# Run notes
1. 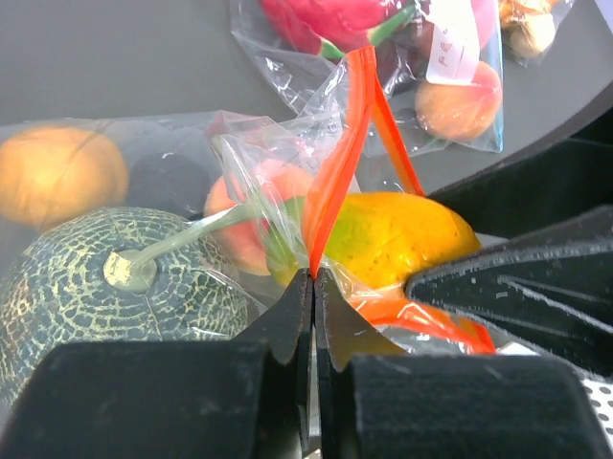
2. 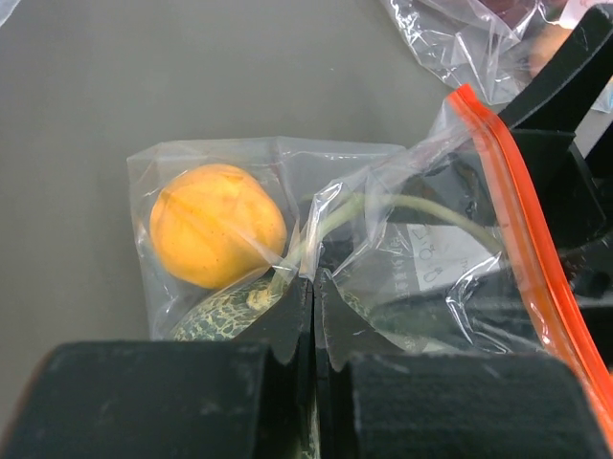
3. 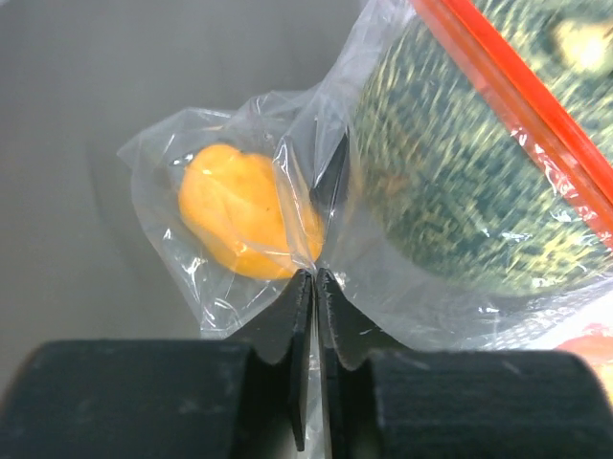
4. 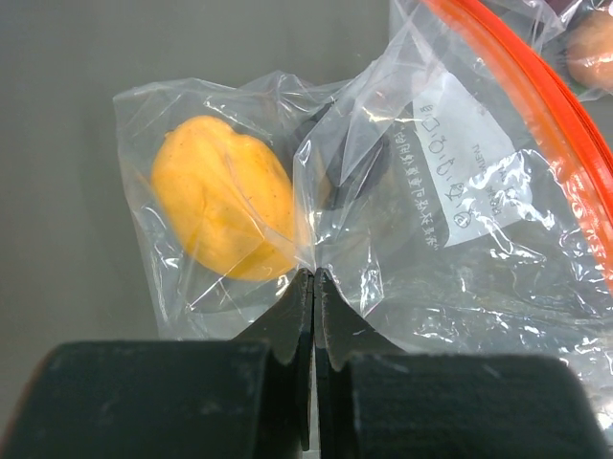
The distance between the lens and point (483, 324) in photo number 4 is 22.2 cm.
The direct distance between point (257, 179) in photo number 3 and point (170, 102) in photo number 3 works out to 11.0 cm.
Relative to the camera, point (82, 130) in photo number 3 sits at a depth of 22.8 cm.
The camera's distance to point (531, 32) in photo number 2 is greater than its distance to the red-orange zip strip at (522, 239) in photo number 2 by 18.6 cm.
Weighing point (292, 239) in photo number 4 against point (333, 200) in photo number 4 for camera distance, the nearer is point (292, 239) in photo number 4.
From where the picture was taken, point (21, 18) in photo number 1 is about 28.3 cm away.
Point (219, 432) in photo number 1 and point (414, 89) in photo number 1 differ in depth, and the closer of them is point (219, 432) in photo number 1.
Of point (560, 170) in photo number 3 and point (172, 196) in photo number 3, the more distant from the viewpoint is point (172, 196) in photo number 3.
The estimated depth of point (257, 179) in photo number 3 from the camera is 18.6 cm.
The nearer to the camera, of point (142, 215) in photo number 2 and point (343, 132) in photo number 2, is point (142, 215) in photo number 2.
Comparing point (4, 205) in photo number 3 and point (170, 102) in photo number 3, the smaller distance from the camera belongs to point (4, 205) in photo number 3.
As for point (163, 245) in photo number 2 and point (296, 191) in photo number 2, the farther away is point (296, 191) in photo number 2.
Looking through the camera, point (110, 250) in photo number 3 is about 22.0 cm away.
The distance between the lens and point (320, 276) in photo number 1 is 13.4 cm.
